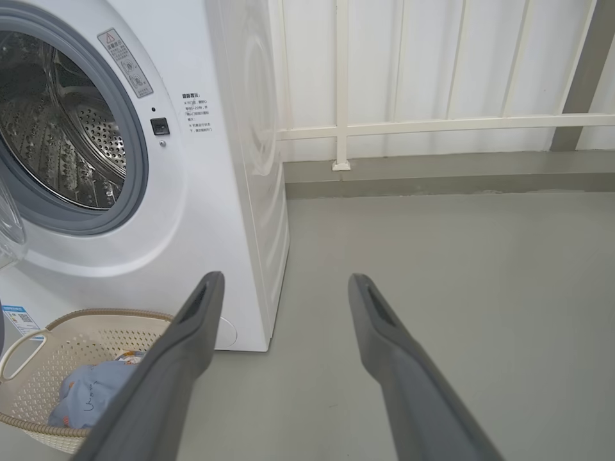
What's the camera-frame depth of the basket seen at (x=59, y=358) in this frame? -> approximately 0.528 meters
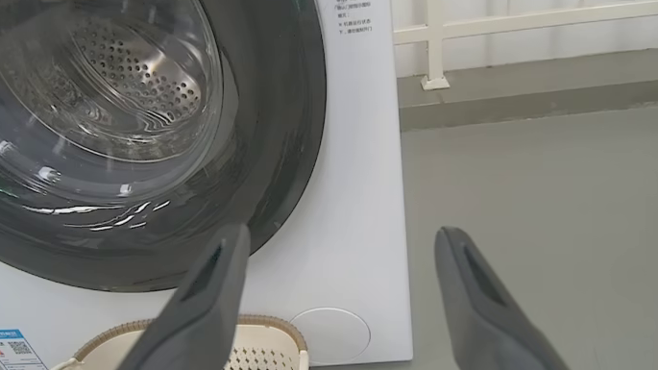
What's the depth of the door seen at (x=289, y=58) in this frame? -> approximately 0.366 meters
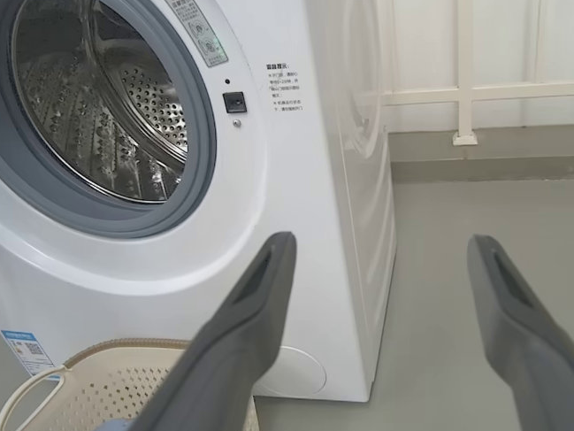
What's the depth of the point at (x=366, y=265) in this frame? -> approximately 0.593 meters
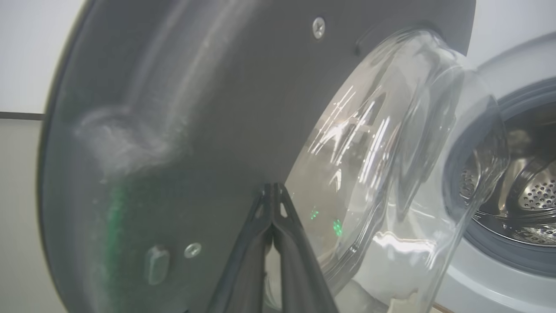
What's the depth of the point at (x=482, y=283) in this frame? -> approximately 0.388 meters
